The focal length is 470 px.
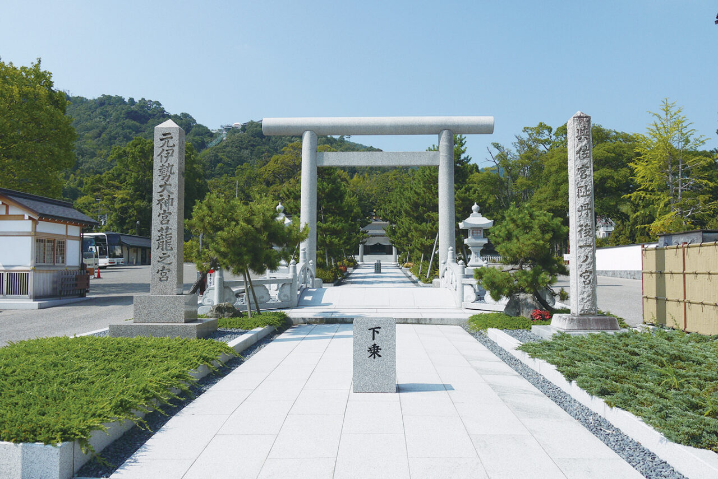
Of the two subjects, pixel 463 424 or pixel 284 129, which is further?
pixel 284 129

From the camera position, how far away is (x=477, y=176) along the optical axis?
140 ft

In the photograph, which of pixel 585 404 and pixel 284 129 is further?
pixel 284 129

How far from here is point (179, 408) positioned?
5156 millimetres

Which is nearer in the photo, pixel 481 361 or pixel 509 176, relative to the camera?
pixel 481 361

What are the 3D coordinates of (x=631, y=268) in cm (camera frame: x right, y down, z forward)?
(1678, 179, 2902)

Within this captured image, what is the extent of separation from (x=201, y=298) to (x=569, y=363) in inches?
387

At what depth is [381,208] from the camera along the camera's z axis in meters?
53.1

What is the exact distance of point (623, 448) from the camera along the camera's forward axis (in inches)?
161

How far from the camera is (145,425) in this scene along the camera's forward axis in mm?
4547

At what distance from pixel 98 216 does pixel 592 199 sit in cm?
5363

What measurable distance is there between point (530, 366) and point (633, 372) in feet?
6.42

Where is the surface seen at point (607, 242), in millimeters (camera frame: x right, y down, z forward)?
(20085, 227, 38188)

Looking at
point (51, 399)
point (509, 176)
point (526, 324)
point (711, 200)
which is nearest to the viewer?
point (51, 399)

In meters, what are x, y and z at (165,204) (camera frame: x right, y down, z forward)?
(-3.73, -0.67, 9.09)

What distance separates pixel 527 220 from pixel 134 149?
47945 mm

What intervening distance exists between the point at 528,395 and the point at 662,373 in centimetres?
143

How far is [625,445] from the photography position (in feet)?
13.6

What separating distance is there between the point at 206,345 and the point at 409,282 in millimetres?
17163

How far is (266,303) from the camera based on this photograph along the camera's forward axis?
13453 millimetres

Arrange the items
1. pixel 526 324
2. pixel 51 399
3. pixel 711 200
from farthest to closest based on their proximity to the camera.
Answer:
pixel 711 200 → pixel 526 324 → pixel 51 399

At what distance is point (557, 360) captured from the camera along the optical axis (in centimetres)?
624

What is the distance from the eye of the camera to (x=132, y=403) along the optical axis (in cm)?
447
